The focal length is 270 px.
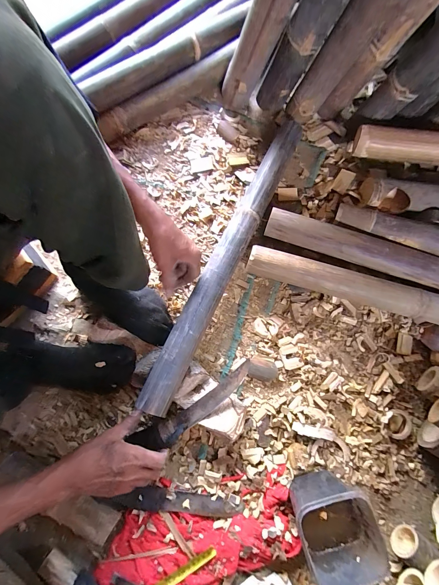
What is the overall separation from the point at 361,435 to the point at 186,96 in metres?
0.832

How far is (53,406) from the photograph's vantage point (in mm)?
530

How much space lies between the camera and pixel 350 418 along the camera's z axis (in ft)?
1.781

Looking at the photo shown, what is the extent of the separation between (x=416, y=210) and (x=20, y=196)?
2.277ft

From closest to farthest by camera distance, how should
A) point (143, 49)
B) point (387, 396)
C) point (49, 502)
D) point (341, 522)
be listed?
point (49, 502) < point (341, 522) < point (387, 396) < point (143, 49)

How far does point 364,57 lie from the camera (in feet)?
1.661

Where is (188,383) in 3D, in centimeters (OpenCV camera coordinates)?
(-5.6, 16.5, 49.2)

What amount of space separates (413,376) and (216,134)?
683 mm

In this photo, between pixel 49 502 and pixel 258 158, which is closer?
pixel 49 502

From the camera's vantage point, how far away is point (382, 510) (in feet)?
1.668

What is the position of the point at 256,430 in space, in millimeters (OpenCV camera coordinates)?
(72, 266, 528)

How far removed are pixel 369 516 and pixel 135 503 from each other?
385 millimetres

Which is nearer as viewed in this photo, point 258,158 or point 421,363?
point 421,363

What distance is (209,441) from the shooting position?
0.519 metres

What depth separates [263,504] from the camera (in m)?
0.495

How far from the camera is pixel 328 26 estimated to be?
46.0cm

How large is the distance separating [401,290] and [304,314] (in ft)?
0.613

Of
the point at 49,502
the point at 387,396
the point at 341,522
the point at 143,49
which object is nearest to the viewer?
the point at 49,502

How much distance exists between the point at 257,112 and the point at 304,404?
0.673 metres

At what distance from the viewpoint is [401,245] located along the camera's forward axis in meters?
0.543

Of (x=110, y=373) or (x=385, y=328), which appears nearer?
(x=110, y=373)

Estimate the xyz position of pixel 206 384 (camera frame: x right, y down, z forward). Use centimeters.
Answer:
(-2.4, 17.3, 51.2)

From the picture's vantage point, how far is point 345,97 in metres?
0.593
